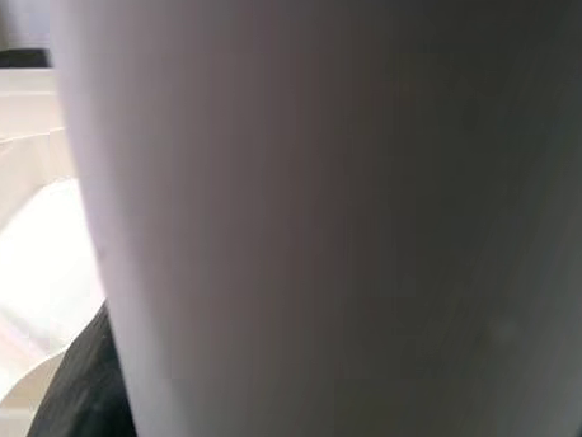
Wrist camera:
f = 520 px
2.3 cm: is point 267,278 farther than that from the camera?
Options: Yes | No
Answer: Yes
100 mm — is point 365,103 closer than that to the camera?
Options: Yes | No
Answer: Yes
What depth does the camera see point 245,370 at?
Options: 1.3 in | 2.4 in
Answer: 2.4 in
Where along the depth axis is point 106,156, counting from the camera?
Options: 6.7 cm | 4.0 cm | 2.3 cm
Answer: 6.7 cm
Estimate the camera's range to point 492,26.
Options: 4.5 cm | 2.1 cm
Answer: 4.5 cm
